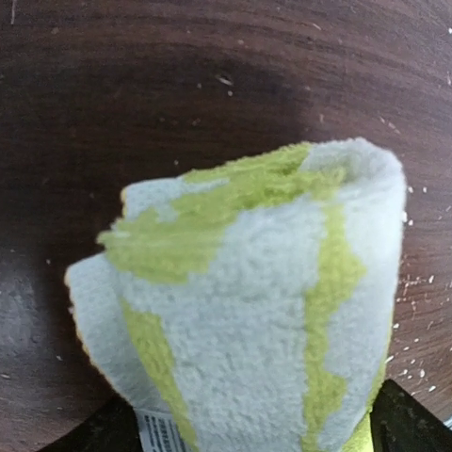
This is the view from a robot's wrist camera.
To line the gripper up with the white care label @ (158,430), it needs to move 2.7 centimetres to the left.
